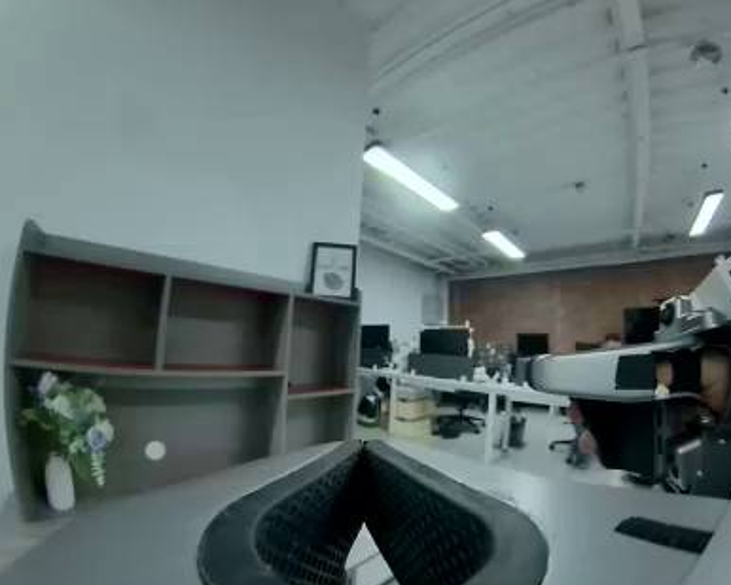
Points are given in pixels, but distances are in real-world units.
Question: The point at (588,207) from the point at (408,430), distance?
Answer: 3.78 m

Question: Based on this photo, what's the distance between the point at (389,76) and the point at (180,438)?
Answer: 2.37 m

Question: How far from the camera would you say the point at (180,438) is?
Answer: 0.61 m

Question: Please determine whether the point at (415,413) is closer to the camera than the point at (389,76). True or false?
Answer: false

